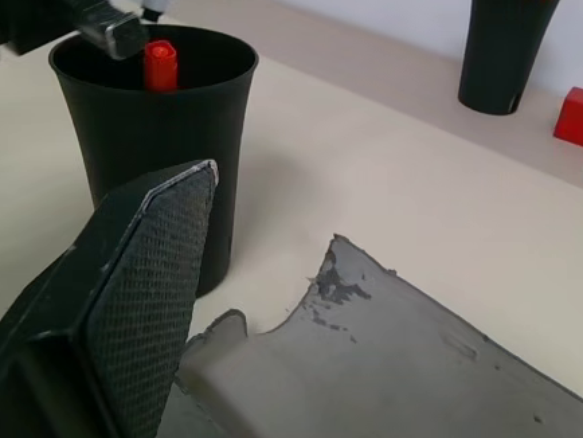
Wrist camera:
Determine the physical width of the red-capped marker.
Answer: Around 1.1 cm.
Depth-wise, which is further back, the red-capped marker or the cup?
Answer: The cup.
In the actual world, the cup is how far from the red-capped marker?
Answer: Around 3.7 cm.
